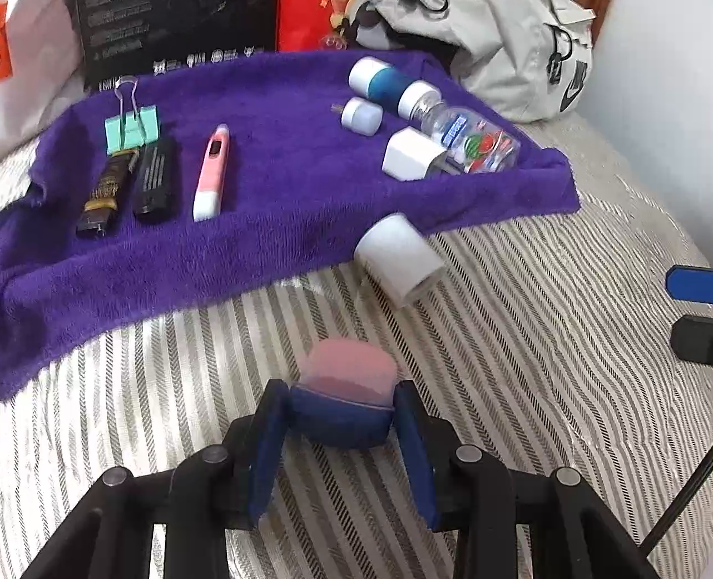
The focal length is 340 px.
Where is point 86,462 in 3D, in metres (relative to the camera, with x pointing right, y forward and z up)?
(-0.106, 0.090, -0.068)

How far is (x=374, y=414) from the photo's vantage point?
0.346ft

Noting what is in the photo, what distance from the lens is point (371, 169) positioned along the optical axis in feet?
0.67

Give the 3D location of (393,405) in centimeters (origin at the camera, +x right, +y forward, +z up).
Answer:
(1.3, 10.9, -3.9)

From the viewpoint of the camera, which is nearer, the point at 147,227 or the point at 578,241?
the point at 147,227

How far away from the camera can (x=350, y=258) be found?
160mm

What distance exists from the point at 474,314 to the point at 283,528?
0.409 ft

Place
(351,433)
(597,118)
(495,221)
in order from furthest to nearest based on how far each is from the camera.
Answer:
(597,118) > (495,221) > (351,433)

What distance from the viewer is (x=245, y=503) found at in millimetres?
62

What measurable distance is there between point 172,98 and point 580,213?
345mm

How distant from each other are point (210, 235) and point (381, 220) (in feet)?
0.23

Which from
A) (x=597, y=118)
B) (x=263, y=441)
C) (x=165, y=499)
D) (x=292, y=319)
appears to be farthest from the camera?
(x=597, y=118)

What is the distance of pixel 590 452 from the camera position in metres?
0.12

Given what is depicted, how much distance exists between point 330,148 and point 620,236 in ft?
0.82

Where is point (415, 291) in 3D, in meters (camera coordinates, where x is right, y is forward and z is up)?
(0.024, 0.140, -0.001)

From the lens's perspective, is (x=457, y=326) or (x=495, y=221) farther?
(x=495, y=221)

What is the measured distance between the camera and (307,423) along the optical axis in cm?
10.8

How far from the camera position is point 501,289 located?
17.0 centimetres

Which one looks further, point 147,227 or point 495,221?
point 495,221

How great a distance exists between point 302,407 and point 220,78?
0.868 ft

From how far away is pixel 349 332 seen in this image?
0.14 metres

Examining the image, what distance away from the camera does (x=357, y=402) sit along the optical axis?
4.21 inches

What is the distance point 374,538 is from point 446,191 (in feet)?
0.49
